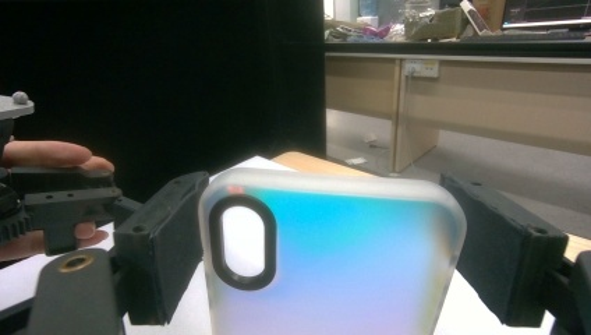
the surface at x=434, y=60 → the phone case at x=335, y=257 length: 5 feet
lens-to-surface at x=434, y=60 distance: 5 feet
depth order the phone case at x=335, y=257 vs the surface at x=434, y=52 - farther: The surface at x=434, y=52
